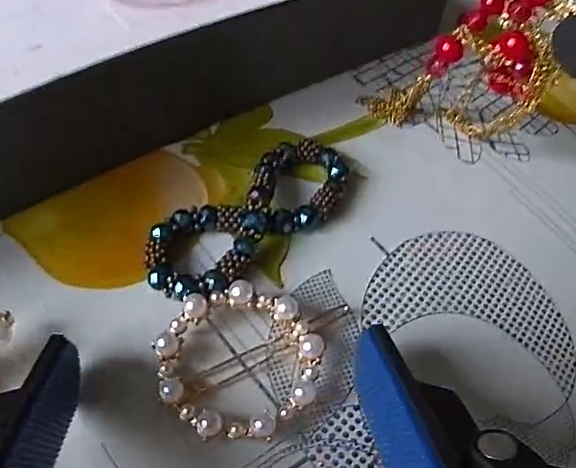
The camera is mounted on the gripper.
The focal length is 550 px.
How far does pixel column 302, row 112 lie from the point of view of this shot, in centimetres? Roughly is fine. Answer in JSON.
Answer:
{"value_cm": 19}
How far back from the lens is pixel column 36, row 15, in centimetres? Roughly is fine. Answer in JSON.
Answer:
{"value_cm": 21}
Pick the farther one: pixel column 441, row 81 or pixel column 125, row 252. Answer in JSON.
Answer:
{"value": "pixel column 441, row 81"}
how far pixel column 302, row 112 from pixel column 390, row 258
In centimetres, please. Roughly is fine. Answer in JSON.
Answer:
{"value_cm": 6}
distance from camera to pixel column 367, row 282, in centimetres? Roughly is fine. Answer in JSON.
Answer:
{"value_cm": 15}
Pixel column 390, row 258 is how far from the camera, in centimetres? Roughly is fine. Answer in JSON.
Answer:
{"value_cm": 16}
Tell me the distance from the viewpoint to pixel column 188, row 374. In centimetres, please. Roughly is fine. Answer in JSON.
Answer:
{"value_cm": 13}
